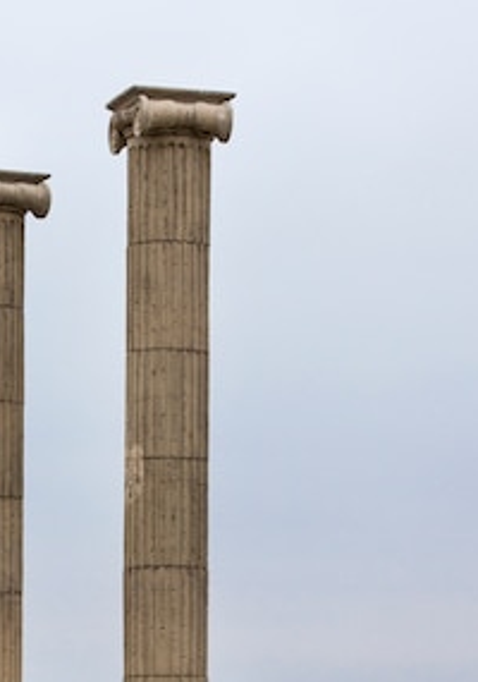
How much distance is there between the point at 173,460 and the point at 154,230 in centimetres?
139

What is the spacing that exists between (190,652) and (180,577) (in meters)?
0.44

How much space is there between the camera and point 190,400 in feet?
52.8

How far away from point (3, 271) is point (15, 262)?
0.36ft

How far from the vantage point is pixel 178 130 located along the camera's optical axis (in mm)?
16317

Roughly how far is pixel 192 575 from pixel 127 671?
0.69m

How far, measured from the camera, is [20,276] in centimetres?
1851

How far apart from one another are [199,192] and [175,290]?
24.9 inches

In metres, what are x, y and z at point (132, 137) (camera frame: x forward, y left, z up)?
(16.45, 0.65, 1.23)

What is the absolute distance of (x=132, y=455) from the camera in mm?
16107

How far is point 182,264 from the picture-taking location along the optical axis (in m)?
16.2

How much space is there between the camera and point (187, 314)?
16.2 metres

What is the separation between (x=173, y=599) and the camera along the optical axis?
15881mm

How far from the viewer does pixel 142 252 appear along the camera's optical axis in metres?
16.2

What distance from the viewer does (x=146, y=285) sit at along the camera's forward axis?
16.2 m

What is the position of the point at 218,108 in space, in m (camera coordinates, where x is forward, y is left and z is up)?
(16.36, 0.12, 1.39)

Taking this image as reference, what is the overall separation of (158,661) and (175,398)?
1.57 meters

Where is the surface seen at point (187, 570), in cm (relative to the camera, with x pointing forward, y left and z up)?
(1593, 30, -136)
